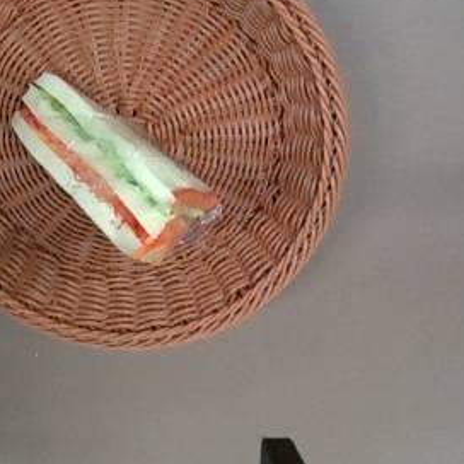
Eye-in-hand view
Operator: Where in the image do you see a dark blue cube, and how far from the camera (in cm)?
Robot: This image doesn't seem to have a dark blue cube in it.
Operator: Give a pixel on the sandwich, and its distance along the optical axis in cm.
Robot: <111, 169>, 39.8 centimetres
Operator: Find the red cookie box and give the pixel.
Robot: This photo doesn't show any red cookie box.
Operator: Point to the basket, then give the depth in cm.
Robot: <280, 26>, 41.8 centimetres
